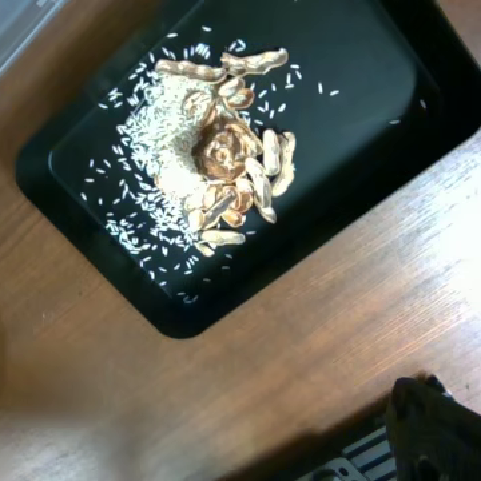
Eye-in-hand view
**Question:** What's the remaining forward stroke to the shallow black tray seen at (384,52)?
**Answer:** Roughly 24.2 centimeters

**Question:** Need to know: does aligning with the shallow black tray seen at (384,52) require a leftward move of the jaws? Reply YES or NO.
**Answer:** NO

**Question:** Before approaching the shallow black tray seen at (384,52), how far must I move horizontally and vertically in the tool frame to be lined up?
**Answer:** Right by 13.5 centimeters and up by 6.5 centimeters

